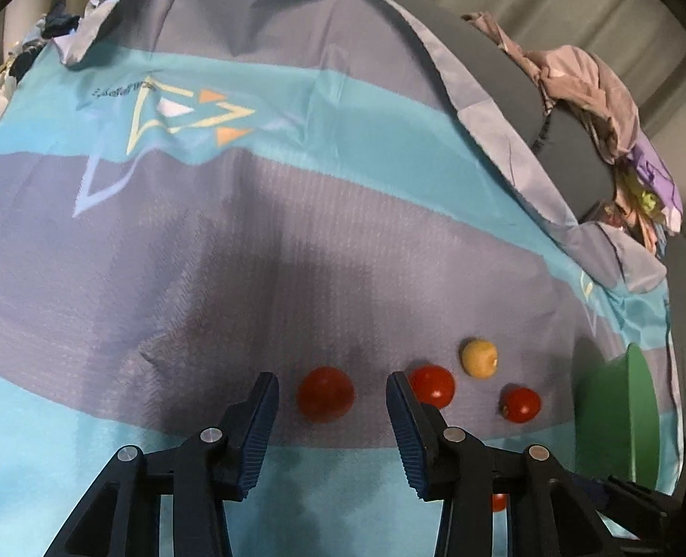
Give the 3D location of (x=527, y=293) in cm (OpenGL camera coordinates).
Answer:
(16.6, -1.0, -22.9)

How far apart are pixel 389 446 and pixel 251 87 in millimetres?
354

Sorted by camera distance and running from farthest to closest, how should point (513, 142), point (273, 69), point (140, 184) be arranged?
1. point (513, 142)
2. point (273, 69)
3. point (140, 184)

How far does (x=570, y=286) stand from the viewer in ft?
0.994

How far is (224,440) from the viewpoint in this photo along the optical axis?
2.74 inches

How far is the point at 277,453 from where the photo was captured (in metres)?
0.119

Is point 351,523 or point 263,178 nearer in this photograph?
point 351,523

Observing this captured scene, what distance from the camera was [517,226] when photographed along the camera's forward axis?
0.325m

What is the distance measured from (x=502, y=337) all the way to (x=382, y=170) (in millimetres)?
179

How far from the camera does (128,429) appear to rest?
0.078 metres

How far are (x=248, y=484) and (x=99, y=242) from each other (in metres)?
0.157

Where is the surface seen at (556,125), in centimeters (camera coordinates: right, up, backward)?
(39.1, 29.0, -38.3)

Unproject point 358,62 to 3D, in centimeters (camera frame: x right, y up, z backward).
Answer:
(2.2, 28.2, -30.9)

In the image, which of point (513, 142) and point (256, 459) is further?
point (513, 142)

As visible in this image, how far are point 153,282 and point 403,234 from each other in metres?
0.158

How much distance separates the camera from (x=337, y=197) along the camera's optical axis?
0.620 ft

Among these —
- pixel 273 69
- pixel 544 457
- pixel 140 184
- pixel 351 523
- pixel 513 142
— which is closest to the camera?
pixel 544 457

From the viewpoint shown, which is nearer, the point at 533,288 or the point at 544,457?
the point at 544,457

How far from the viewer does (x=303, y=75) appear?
1.014 feet

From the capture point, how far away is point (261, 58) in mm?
296

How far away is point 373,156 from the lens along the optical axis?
0.269m

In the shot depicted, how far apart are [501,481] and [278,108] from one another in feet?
1.059

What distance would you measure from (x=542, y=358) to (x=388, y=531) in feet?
0.588
